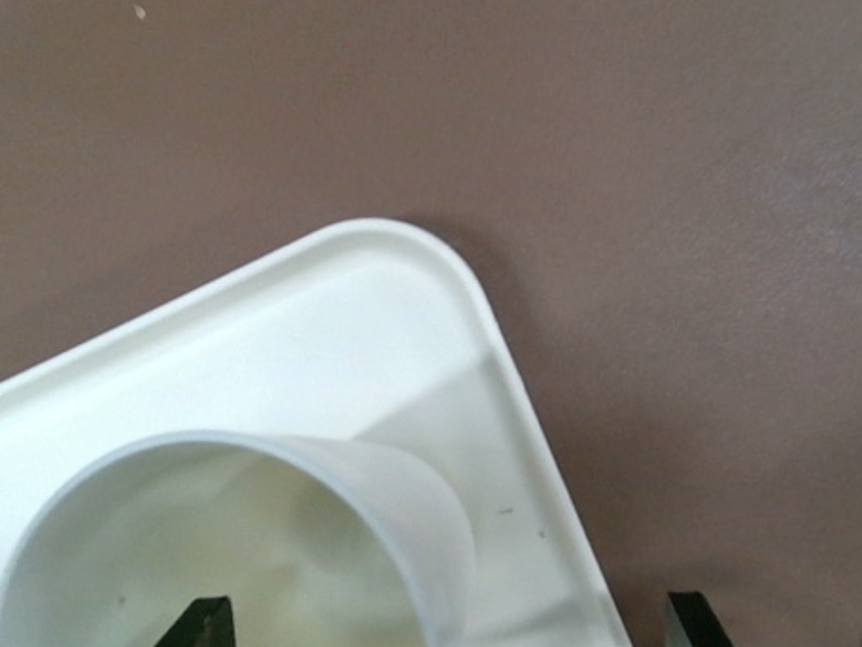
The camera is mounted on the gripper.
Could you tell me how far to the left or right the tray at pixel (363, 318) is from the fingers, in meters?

0.025 m left

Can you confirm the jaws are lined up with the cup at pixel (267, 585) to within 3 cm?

no

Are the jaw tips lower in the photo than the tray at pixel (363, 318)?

yes

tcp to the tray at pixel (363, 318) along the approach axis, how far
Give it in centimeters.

roughly 4.1 cm

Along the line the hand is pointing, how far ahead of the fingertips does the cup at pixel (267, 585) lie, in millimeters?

roughly 25 mm

